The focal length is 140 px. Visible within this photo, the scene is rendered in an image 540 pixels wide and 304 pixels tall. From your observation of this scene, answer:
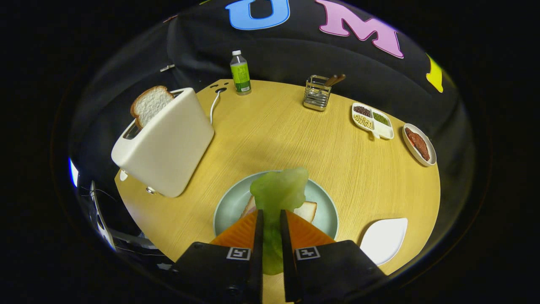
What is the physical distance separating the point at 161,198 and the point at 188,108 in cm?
23.7

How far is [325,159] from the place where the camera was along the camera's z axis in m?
0.291

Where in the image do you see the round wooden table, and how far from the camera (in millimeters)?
(270, 135), 341 millimeters

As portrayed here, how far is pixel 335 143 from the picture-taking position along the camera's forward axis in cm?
32.2

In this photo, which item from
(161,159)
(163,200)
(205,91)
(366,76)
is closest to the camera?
(161,159)

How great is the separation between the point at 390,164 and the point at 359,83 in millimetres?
403

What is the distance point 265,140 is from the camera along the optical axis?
0.328 metres

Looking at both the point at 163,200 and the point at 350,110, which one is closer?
the point at 163,200

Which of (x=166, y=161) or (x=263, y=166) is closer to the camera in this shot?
(x=166, y=161)

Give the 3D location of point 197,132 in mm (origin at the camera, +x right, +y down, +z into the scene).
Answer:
(-167, -63, 265)

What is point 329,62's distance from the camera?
1.297 ft

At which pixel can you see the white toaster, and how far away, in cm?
[168,141], 19.0 cm

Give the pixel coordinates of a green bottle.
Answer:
[240, 72]

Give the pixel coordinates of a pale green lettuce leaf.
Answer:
(280, 190)

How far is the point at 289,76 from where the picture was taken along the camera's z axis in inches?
20.82

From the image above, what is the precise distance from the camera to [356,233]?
0.600 ft

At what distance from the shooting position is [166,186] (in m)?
0.197

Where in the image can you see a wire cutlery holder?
(317, 93)

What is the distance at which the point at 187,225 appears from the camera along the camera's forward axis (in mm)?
198

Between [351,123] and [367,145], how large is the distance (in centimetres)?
10.7

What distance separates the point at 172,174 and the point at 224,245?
0.212m

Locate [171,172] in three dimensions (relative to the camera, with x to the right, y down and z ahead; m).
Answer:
(-0.192, 0.032, 0.207)

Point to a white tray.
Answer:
[384, 240]
